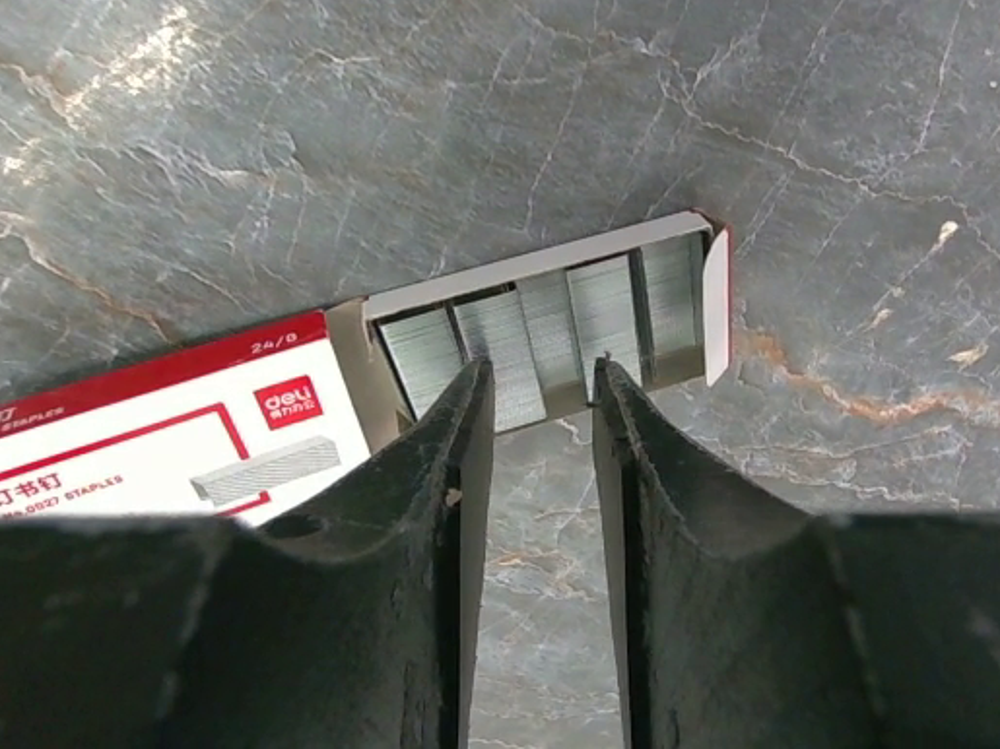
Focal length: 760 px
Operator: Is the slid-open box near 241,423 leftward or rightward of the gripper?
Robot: Easy: left.
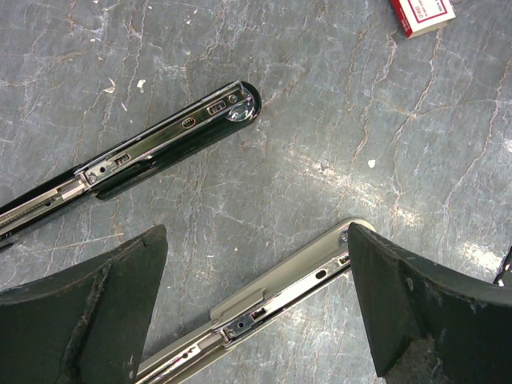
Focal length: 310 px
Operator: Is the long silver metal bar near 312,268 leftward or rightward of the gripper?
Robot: Easy: right.
